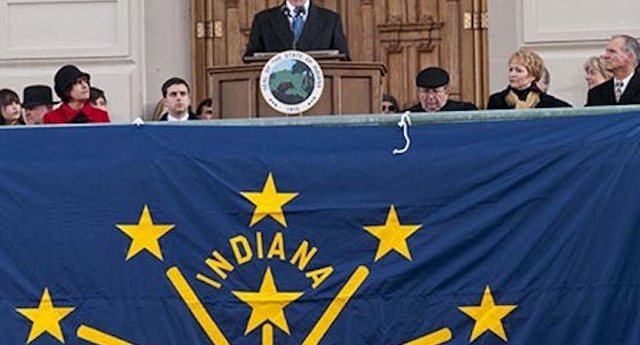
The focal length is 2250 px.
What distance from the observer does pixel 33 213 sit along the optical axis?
11983 mm

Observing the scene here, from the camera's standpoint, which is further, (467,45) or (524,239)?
(467,45)

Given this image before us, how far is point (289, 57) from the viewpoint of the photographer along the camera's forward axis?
44.8 ft

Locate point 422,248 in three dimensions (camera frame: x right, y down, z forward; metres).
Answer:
(0.54, 0.40, 11.79)

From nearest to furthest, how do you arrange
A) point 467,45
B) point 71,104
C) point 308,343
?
point 308,343 → point 71,104 → point 467,45

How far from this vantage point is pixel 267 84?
44.7 ft

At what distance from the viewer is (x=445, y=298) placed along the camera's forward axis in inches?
461

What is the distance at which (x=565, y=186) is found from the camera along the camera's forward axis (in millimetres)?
11798

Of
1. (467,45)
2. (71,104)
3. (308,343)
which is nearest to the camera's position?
(308,343)

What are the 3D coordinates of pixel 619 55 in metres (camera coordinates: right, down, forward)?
(2.00, -0.78, 15.08)

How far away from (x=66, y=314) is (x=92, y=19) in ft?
23.6

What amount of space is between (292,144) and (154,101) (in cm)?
688

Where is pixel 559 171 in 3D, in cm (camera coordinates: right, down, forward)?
(126, -1, 1181)

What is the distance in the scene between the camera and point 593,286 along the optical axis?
11668 millimetres

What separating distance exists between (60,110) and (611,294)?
5497 millimetres

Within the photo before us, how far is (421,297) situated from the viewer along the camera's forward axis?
11.7 metres

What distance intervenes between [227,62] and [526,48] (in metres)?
2.60

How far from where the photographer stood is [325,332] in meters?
11.7

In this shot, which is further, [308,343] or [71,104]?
[71,104]

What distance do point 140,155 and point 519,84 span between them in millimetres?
4650

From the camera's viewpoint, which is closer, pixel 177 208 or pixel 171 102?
pixel 177 208

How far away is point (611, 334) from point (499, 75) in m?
7.16

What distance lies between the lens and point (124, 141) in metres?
12.1
